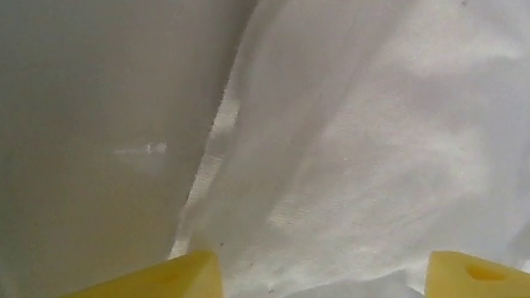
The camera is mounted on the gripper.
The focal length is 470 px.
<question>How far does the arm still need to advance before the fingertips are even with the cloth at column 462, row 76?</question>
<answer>3.9 cm ahead.</answer>
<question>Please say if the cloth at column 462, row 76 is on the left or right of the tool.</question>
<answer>The cloth at column 462, row 76? right.</answer>
